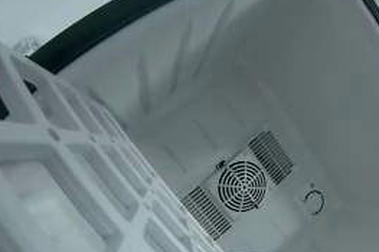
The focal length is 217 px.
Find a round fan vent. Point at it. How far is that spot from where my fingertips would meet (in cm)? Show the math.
Where the fingertips would meet: pixel (218, 245), depth ≈ 11.0 cm
Round fan vent: pixel (241, 186), depth ≈ 33.9 cm
Forward = object depth - fingertip depth = 33.9 - 11.0 = 22.9 cm
Right of the fingertips ≈ 5.2 cm
Down from the fingertips ≈ 1.2 cm
Straight-line distance = √(forward² + right² + down²) = √(22.9² + 5.2² + 1.2²) = 23.5 cm
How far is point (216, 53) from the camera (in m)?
0.253
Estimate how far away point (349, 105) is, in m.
0.234
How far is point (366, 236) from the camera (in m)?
0.278
